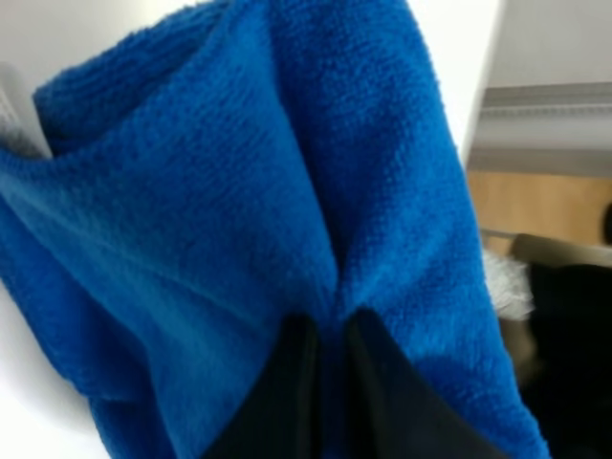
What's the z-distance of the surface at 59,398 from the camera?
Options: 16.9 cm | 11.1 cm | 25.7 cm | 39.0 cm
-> 16.9 cm
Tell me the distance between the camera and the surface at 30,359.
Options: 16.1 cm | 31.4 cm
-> 16.1 cm
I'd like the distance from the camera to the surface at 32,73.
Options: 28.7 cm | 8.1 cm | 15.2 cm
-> 15.2 cm
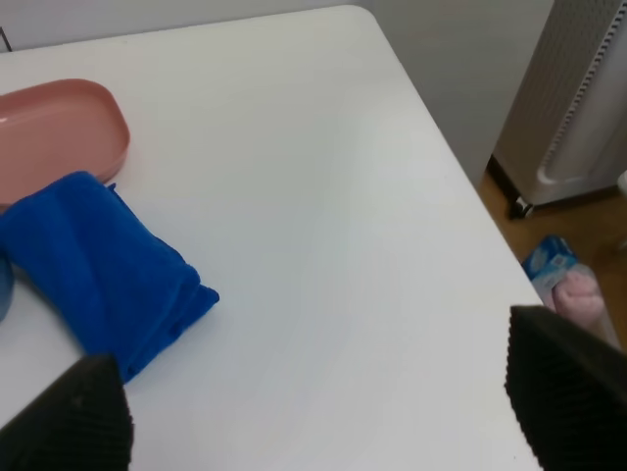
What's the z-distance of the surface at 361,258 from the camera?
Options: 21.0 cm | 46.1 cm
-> 46.1 cm
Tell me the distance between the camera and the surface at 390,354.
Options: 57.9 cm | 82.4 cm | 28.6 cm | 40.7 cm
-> 40.7 cm
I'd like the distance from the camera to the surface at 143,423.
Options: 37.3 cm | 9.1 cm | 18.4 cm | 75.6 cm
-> 37.3 cm
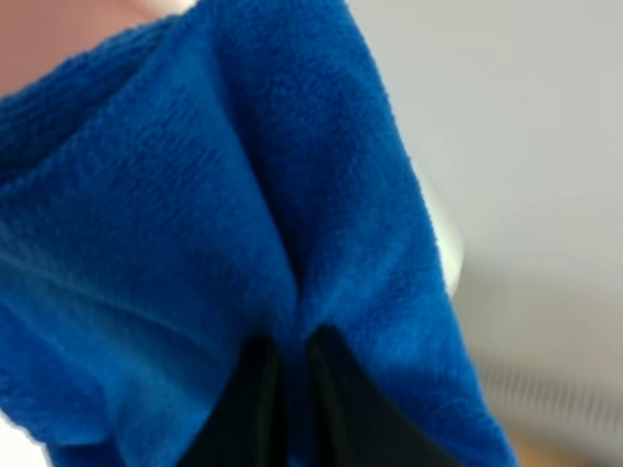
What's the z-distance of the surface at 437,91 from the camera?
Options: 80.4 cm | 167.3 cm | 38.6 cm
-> 38.6 cm
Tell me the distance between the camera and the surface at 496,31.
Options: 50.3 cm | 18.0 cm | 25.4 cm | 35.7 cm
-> 35.7 cm
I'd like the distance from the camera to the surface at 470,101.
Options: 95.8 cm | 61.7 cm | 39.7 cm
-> 39.7 cm
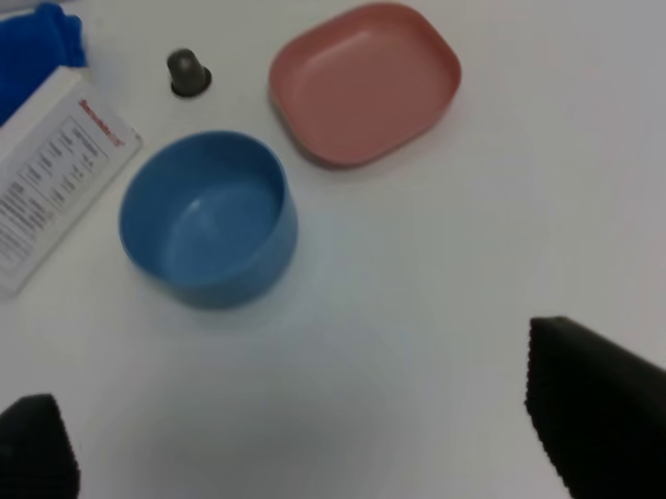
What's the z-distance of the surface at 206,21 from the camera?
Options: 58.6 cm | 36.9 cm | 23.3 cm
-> 58.6 cm
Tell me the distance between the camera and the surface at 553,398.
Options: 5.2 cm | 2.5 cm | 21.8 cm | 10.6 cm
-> 10.6 cm
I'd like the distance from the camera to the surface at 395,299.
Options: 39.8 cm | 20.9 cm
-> 39.8 cm
